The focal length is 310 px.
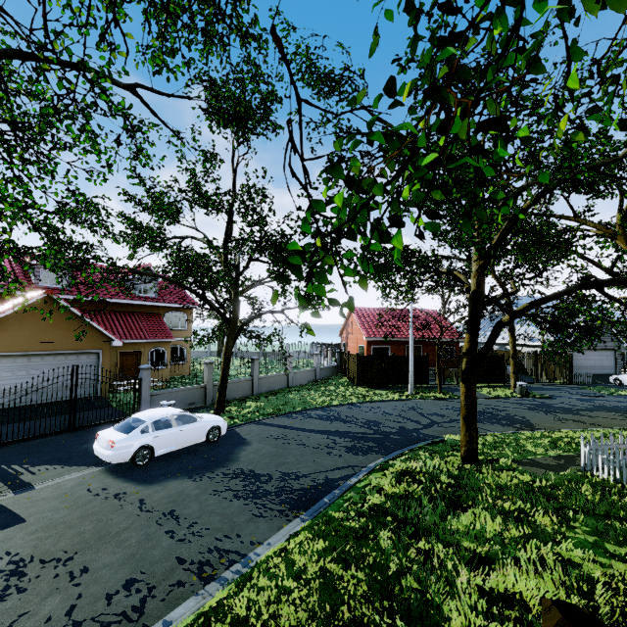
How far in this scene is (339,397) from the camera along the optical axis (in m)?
20.9

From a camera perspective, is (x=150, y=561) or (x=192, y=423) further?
(x=192, y=423)

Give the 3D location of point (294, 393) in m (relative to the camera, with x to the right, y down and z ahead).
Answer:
(-1.32, 5.52, 21.67)

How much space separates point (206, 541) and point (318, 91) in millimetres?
13464

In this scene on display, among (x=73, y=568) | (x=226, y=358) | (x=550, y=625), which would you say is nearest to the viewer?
(x=550, y=625)

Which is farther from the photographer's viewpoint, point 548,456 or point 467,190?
point 548,456

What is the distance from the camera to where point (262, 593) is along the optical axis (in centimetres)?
515

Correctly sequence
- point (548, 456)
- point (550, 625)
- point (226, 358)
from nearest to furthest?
point (550, 625) < point (548, 456) < point (226, 358)

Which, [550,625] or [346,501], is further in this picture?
[346,501]

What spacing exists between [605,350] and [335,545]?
37487 millimetres

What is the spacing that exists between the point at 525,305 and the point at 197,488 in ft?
34.9

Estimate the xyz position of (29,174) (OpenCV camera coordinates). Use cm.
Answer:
(-881, -431, 974)

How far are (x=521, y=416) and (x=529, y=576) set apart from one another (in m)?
13.6

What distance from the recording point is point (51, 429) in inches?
516

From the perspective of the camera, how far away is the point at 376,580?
18.1ft

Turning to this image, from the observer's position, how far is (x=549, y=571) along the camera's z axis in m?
5.71

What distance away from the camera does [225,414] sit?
15719 mm

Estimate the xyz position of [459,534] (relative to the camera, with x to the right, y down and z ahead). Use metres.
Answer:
(2.95, 4.45, 6.32)

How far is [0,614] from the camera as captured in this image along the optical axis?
16.0 ft

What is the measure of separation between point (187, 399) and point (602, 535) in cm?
1694

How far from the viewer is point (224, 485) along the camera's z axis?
902 centimetres

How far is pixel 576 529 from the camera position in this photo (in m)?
6.96

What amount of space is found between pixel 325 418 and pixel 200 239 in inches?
520
